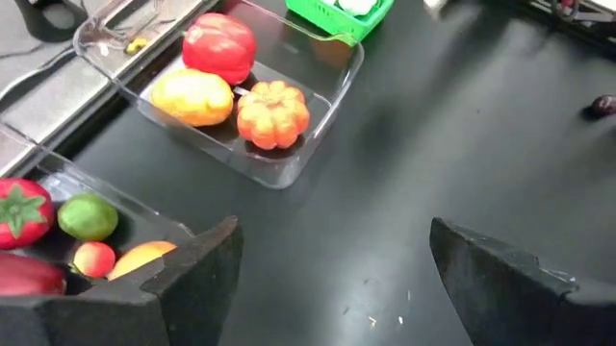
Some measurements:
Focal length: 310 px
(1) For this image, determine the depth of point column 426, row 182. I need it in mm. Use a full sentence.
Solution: In this image, the depth of point column 426, row 182 is roughly 384 millimeters.
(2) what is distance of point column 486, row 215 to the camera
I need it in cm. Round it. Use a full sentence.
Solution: In this image, the depth of point column 486, row 215 is roughly 37 centimeters.
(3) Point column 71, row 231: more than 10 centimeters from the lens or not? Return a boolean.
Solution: True
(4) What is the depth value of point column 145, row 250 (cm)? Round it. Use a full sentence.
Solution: Point column 145, row 250 has a depth from the camera of 27 centimeters.
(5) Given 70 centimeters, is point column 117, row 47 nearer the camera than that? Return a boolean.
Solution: True
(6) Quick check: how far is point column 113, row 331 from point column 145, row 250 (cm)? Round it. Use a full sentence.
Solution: From point column 113, row 331 to point column 145, row 250 it is 25 centimeters.
